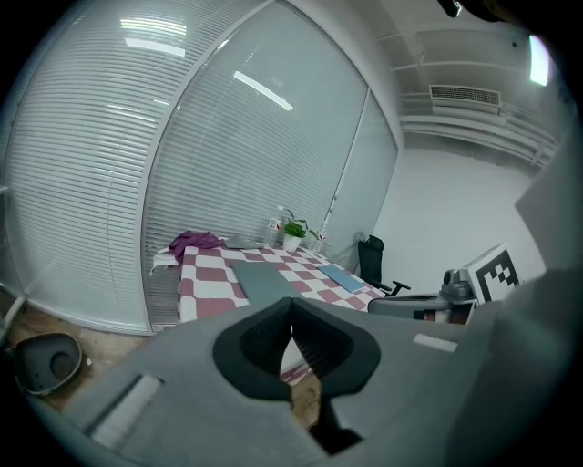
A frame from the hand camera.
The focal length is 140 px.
Q: The spot at pixel (258, 279) and the spot at pixel (414, 196): distance (centimeters)? Tell me briefly.
A: Around 211.7 centimetres, point to point.
Q: Does the grey-green notebook at pixel (264, 281) sit beyond the 90 centimetres mark from the camera? Write 1 for yes and 0 for no.
A: 0
Q: what depth is the spot at pixel (230, 277) at
(Unit: centimeters) Tell me briefly.
A: Looks like 36.9 centimetres.
Q: Which one is closer to the lens, the spot at pixel (349, 164) or the spot at pixel (217, 260), in this image? Tell me briefly.
A: the spot at pixel (217, 260)
Q: depth of the spot at pixel (245, 258)
(Unit: centimeters) Tell me briefly.
A: Somewhere near 51.8 centimetres.
Q: From the camera's point of view, is the spot at pixel (264, 253) or the spot at pixel (414, 196) farther away? Tell me briefly.
A: The spot at pixel (414, 196) is deeper.
